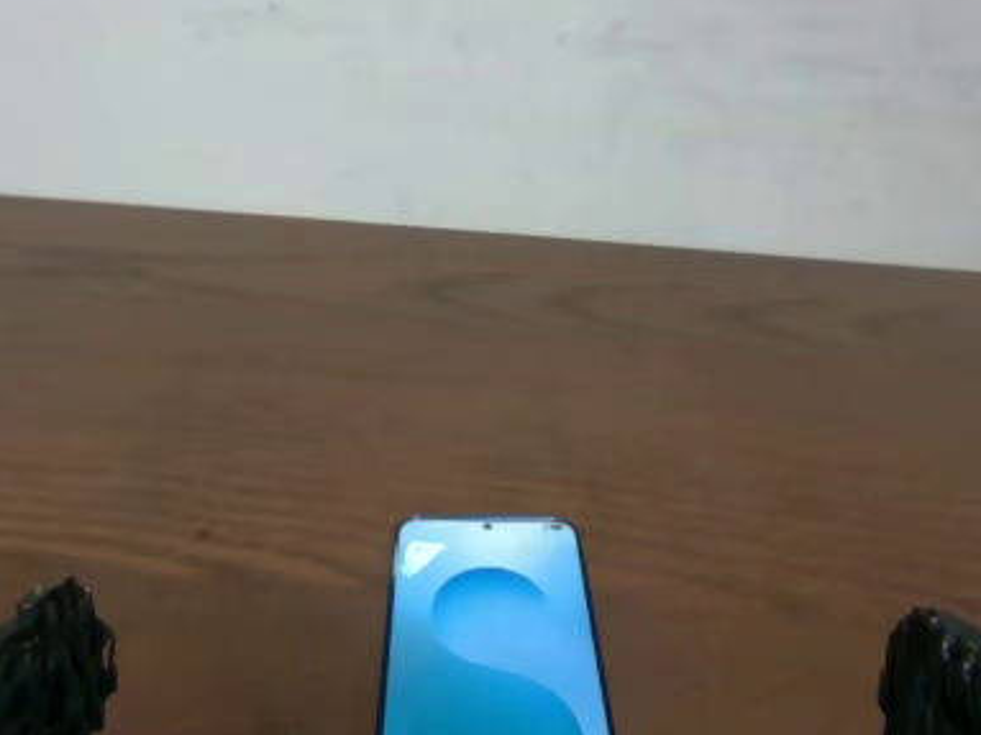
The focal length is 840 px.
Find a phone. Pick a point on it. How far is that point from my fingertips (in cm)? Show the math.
Where the fingertips would meet: at (487, 653), depth: about 9.5 cm
Phone: at (493, 728), depth: about 26.1 cm
Ahead = object depth - fingertip depth = 26.1 - 9.5 = 16.6 cm
Right of the fingertips: about 0.0 cm
Down from the fingertips: about 8.2 cm
Straight-line distance = sqrt(ahead^2 + right^2 + down^2) = sqrt(16.6^2 + 0.0^2 + 8.2^2) = 18.5 cm
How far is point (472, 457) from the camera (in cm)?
39.1
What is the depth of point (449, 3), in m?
0.54
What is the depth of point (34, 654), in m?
0.09
